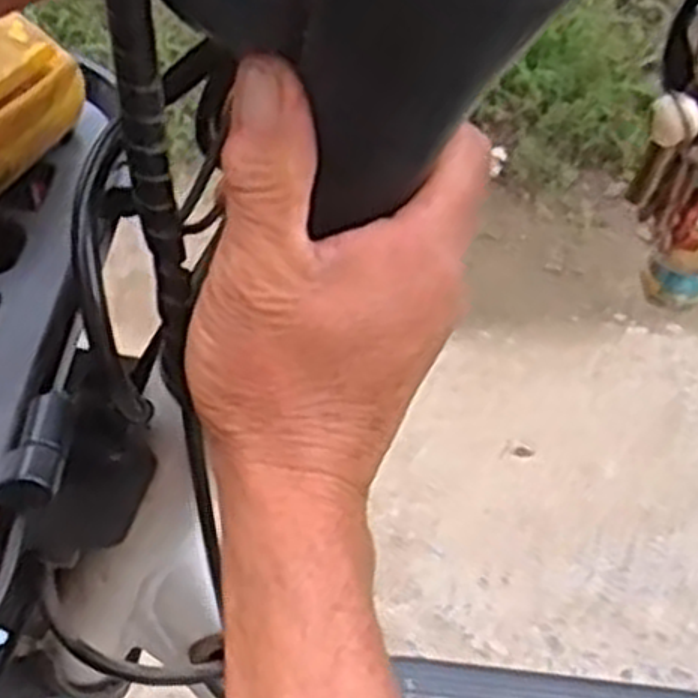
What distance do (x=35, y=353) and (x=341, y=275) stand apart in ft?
0.378

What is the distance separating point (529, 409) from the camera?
1584mm

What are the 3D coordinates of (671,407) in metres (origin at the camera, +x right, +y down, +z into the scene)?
(0.453, 0.084, 1.621)

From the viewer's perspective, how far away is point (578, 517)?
55.19 inches

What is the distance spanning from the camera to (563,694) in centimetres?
73.6

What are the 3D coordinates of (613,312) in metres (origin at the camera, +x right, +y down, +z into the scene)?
(0.414, -0.055, 1.809)

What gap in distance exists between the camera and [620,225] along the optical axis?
2031 mm

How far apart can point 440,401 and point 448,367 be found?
9.6 cm

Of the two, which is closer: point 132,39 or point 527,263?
point 132,39

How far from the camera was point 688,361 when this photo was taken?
5.660 feet

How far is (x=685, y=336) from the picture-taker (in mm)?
1785

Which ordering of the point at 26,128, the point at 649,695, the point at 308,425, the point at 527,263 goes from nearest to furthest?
the point at 308,425 < the point at 26,128 < the point at 649,695 < the point at 527,263

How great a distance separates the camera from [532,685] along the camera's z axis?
742 millimetres

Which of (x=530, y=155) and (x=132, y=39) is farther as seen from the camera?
(x=530, y=155)

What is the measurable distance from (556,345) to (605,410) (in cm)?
16.8

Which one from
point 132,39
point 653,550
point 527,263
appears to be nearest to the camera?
point 132,39

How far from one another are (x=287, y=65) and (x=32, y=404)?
13.4 centimetres

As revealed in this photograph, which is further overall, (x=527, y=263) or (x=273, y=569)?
(x=527, y=263)

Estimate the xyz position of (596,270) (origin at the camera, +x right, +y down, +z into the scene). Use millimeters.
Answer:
(403, -126, 1877)

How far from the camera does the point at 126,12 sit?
10.95 inches

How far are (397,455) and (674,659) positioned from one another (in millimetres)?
395

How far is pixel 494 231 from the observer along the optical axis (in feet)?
6.914

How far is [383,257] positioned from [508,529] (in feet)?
3.562
